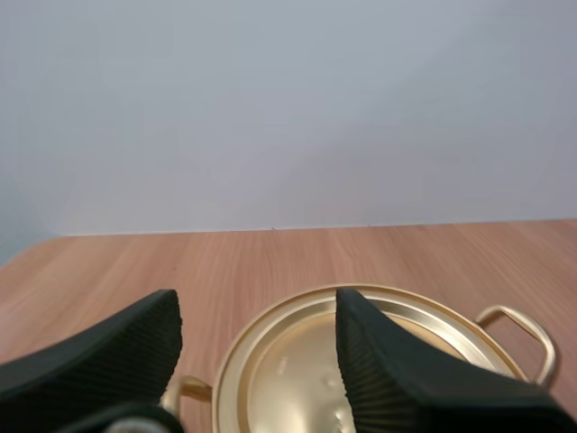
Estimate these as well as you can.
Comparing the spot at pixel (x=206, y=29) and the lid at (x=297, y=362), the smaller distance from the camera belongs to the lid at (x=297, y=362).
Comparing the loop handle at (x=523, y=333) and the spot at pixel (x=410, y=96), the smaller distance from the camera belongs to the loop handle at (x=523, y=333).
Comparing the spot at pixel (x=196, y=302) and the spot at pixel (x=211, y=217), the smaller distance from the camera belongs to the spot at pixel (x=196, y=302).
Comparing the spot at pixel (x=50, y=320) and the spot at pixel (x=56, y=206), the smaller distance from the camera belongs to the spot at pixel (x=50, y=320).
